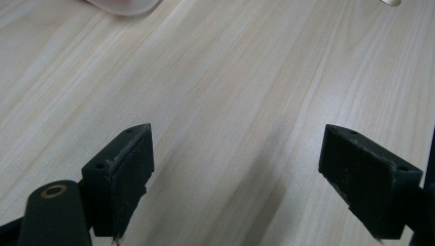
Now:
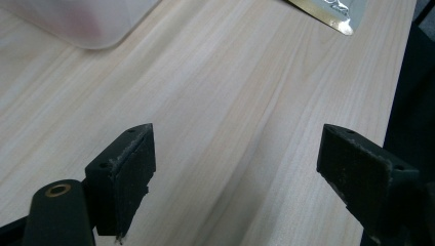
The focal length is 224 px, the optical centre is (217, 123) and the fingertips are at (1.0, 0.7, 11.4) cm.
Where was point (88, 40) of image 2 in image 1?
[119, 4]
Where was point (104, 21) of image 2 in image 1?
out of view
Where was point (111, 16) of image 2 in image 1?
out of view
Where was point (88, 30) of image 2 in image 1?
out of view
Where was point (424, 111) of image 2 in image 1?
out of view
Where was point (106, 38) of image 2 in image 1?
[137, 2]
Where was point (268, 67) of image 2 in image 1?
[311, 39]
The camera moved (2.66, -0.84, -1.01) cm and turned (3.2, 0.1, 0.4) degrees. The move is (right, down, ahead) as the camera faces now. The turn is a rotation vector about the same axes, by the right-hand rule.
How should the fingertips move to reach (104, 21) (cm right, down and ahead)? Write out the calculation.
Match in image 1: out of view, so can't triangulate
Depth ≈ 13.0 cm
Right of the camera ≈ -6.7 cm
Down from the camera ≈ -6.0 cm
Offset = (right, down, depth) − fingertips = (-6.7, -6.0, 13.0) − (1.0, 0.7, 11.4) = (-7.7, -6.7, 1.6) cm
Is that point where the fingertips would close? no
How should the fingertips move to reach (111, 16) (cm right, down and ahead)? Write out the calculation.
Match in image 1: out of view, so can't triangulate
Depth ≈ 13.3 cm
Right of the camera = (x − centre x) × depth ÷ focal length = (111 − 217) × 13.3 ÷ 224 = -6.3 cm
Down from the camera = (y − centre y) × depth ÷ focal length = (16 − 123) × 13.3 ÷ 224 = -6.4 cm
Offset = (right, down, depth) − fingertips = (-6.3, -6.4, 13.3) − (1.0, 0.7, 11.4) = (-7.3, -7.1, 1.9) cm
Is that point where the fingertips would close? no
